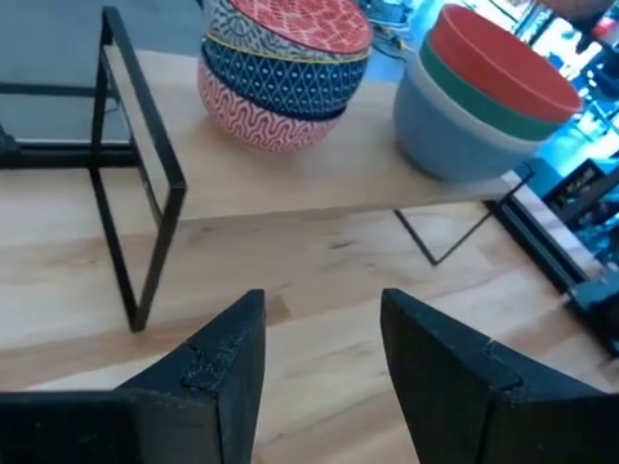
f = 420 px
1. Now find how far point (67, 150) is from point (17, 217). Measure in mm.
Approximately 94 millimetres.
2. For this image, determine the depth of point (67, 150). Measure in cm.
Maybe 42.9 centimetres.
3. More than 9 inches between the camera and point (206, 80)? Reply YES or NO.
YES
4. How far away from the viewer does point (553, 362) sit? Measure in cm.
56.8 centimetres from the camera.
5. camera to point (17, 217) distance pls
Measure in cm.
About 37.3 centimetres from the camera.
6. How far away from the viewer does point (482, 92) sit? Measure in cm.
The depth is 34.4 centimetres.
